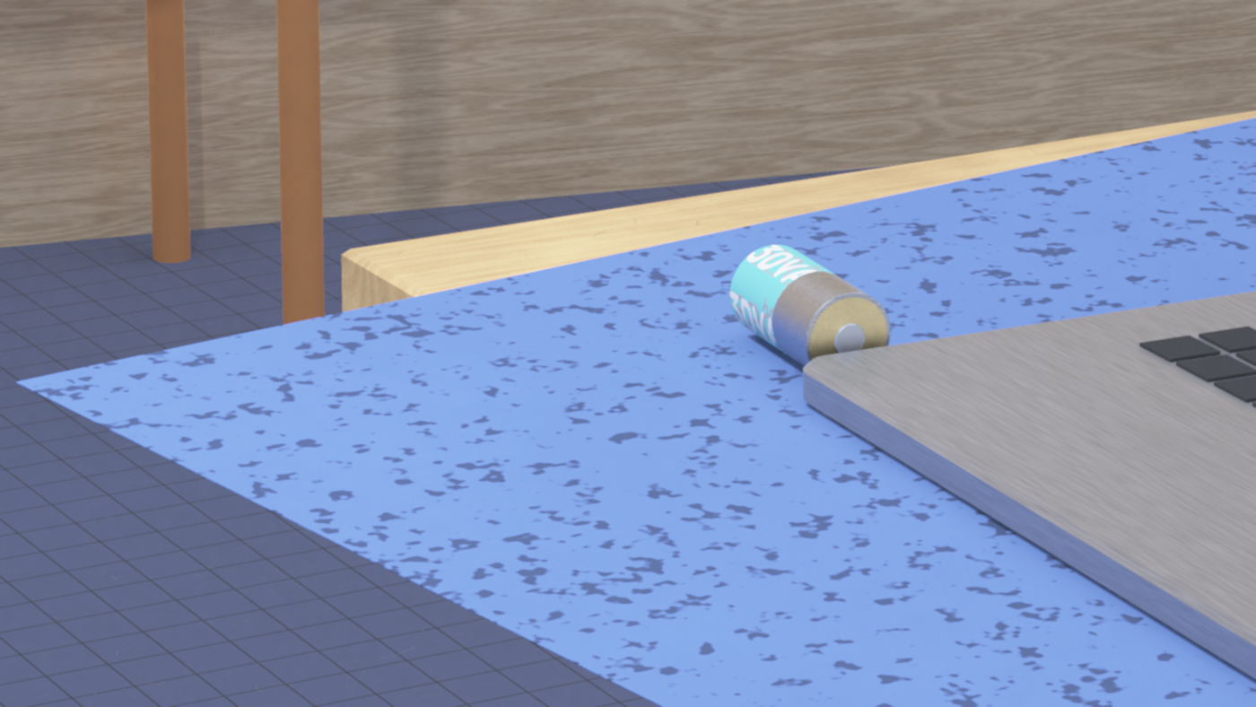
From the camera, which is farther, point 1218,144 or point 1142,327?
point 1218,144

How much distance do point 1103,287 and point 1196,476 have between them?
7.91 inches

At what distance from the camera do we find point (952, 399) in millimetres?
1313

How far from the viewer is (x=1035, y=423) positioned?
1.29 meters

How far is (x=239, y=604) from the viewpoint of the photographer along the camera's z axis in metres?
3.00

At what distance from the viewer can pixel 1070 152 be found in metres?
1.59

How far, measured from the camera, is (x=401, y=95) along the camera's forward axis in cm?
377.5

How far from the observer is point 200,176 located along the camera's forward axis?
3.74 metres

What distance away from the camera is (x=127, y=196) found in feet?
12.23

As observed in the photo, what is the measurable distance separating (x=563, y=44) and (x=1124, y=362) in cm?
248.0

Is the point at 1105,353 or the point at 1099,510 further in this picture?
the point at 1105,353

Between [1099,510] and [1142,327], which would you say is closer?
[1099,510]

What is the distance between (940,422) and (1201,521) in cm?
9.7

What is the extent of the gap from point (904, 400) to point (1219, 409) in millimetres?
83

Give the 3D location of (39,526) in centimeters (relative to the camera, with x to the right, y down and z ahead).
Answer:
(-37.0, 10.9, 312.8)

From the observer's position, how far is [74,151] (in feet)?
12.15

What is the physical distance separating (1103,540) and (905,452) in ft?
0.32

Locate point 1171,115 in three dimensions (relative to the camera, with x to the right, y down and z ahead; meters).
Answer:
(0.436, -0.191, 3.992)

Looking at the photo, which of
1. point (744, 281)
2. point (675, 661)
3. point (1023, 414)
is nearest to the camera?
point (675, 661)

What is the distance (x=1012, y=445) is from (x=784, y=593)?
0.322ft

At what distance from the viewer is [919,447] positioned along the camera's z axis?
128.6cm

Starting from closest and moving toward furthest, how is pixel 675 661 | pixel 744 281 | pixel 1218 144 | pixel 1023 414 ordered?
pixel 675 661 < pixel 1023 414 < pixel 744 281 < pixel 1218 144

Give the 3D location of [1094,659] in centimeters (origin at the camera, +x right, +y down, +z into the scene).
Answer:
(11.0, 7.2, 116.7)
